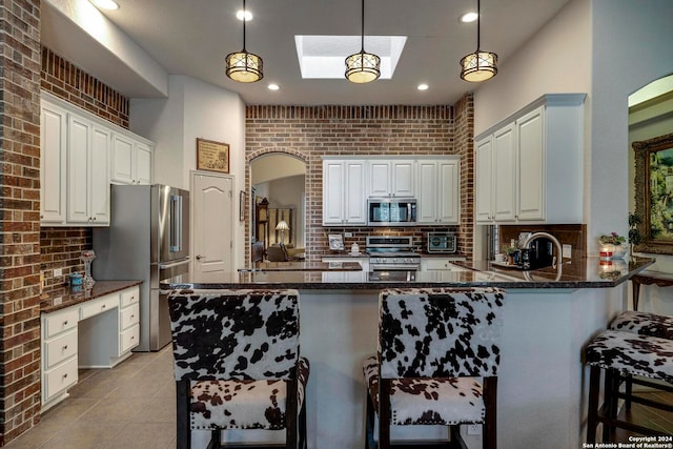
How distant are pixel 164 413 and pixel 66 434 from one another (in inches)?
22.2

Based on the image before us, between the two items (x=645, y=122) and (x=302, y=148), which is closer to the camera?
(x=645, y=122)

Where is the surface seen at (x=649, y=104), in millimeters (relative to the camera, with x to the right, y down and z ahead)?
(3530, -1353, 4074)

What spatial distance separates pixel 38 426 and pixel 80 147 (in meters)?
2.16

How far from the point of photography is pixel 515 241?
13.0 ft

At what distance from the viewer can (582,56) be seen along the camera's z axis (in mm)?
2855

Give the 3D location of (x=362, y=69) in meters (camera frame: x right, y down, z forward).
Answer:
(0.17, -1.02, 2.37)

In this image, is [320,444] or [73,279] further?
[73,279]

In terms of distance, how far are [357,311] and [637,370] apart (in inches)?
53.2

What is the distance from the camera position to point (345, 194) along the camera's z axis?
5352 millimetres

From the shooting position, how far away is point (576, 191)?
284 centimetres

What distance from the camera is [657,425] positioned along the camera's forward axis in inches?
92.4

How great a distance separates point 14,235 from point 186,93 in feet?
9.29

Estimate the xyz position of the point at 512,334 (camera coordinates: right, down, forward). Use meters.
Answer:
(0.93, 0.58, 1.90)

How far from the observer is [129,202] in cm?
369

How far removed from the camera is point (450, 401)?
55.1 inches

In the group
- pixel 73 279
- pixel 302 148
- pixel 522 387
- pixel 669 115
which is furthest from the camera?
pixel 302 148

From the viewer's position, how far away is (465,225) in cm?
511

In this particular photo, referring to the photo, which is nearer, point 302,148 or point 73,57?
point 73,57

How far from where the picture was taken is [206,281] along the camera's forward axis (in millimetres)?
1737

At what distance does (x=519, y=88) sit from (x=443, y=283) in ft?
10.2

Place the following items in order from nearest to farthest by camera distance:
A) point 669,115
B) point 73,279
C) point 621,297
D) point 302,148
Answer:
point 621,297 → point 73,279 → point 669,115 → point 302,148

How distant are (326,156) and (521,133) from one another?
2752 millimetres
